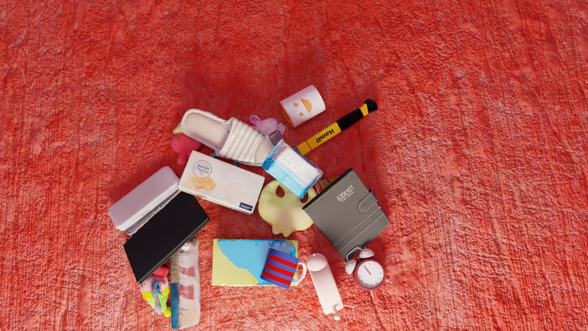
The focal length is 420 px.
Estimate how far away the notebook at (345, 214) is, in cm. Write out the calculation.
Opposite edges: (326, 187), (370, 241)
True size ≈ 17.9 cm
Apparent size = √((370 - 326)² + (241 - 187)²) = 70 px
Depth = focal length · true size / apparent size = 420 · 17.9 / 70 = 107.4 cm
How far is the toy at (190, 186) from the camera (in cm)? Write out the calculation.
Opposite edges: (180, 180), (206, 190)
True size ≈ 7.9 cm
Apparent size = √((206 - 180)² + (190 - 180)²) = 28 px
Depth = focal length · true size / apparent size = 420 · 7.9 / 28 = 118.5 cm
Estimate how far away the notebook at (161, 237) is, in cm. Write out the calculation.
Opposite edges: (130, 265), (199, 203)
True size ≈ 24.2 cm
Apparent size = √((199 - 130)² + (265 - 203)²) = 93 px
Depth = focal length · true size / apparent size = 420 · 24.2 / 93 = 109.3 cm
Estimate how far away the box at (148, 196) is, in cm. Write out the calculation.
Opposite edges: (114, 226), (178, 177)
True size ≈ 21.9 cm
Apparent size = √((178 - 114)² + (226 - 177)²) = 81 px
Depth = focal length · true size / apparent size = 420 · 21.9 / 81 = 113.6 cm
